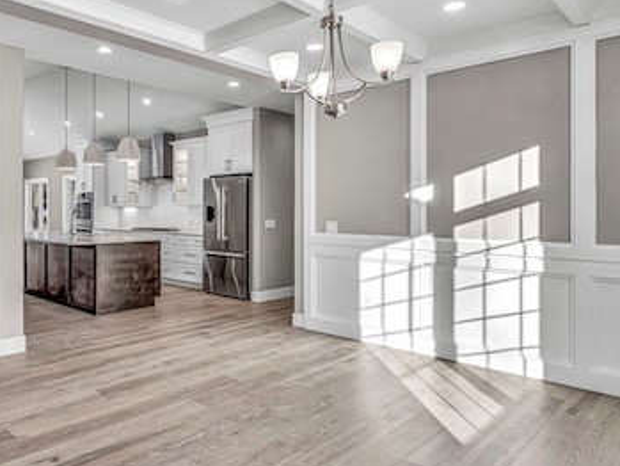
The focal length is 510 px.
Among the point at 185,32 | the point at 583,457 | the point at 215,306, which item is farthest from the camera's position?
the point at 215,306

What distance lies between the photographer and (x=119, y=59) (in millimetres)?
4207

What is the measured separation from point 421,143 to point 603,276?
1649 millimetres

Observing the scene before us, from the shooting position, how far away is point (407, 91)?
468 centimetres

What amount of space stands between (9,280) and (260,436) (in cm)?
257

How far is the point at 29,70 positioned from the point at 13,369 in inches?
213

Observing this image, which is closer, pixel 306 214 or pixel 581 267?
pixel 581 267

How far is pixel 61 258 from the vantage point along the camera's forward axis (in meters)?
6.18

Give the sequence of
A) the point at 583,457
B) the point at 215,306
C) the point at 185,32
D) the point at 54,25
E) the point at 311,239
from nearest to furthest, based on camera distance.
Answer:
the point at 583,457
the point at 54,25
the point at 185,32
the point at 311,239
the point at 215,306

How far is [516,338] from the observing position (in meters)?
4.13

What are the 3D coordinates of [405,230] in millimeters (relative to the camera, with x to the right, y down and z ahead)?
(797, -19, 4694)

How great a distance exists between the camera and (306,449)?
2.60 meters

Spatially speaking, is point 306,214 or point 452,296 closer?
point 452,296

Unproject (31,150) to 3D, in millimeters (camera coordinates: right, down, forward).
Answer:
(-7021, -2087, 11929)

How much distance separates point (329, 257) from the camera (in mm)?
5219

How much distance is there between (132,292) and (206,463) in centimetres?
402

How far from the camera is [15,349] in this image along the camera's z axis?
3889 millimetres

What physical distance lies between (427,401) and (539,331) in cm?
115

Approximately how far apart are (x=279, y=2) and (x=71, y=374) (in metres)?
3.00

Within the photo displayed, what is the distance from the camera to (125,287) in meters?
5.91

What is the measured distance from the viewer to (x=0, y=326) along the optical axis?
149 inches

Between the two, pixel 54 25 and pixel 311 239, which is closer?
pixel 54 25

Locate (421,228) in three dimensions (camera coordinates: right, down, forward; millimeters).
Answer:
(909, -33, 4587)
